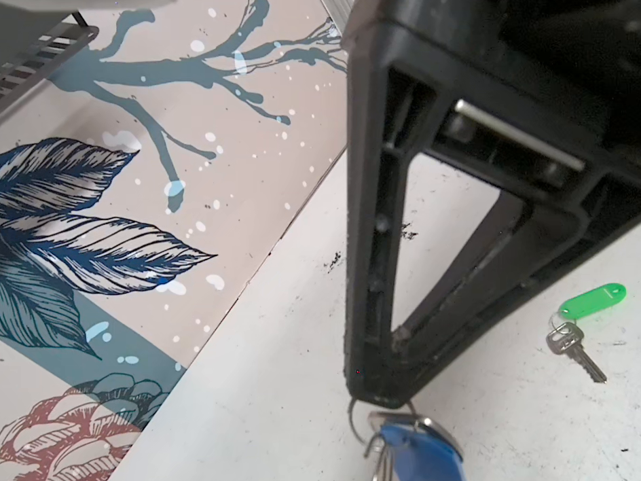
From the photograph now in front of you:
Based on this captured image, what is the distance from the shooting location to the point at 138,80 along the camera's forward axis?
2.017 ft

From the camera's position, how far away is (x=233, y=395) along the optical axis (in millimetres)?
516

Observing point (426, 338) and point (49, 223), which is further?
point (49, 223)

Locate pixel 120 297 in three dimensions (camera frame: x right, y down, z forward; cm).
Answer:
(-24.8, 6.9, 60.2)

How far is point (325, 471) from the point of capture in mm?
376

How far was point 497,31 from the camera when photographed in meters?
0.07

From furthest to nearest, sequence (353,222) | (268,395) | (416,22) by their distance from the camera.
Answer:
(268,395)
(353,222)
(416,22)

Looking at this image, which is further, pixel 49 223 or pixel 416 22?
pixel 49 223

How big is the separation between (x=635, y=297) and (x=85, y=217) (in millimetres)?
578

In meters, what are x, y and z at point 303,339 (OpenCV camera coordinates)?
(-0.016, 0.103, 0.508)

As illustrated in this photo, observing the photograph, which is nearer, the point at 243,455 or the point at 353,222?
the point at 353,222

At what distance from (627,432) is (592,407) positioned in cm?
2.5

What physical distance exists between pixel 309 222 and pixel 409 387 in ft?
1.88

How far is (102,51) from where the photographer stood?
589 millimetres

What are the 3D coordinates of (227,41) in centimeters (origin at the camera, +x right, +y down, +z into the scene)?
(-12.9, -26.5, 68.9)

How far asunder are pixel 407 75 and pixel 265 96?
26.84 inches

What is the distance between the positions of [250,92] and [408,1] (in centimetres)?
67.3

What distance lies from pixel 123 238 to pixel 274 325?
0.719 feet

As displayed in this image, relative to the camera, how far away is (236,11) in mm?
694

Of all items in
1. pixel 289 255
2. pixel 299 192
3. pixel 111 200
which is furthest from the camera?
pixel 299 192

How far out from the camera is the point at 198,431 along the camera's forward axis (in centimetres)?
50.8

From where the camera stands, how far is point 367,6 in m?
0.08

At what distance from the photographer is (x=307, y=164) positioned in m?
0.78
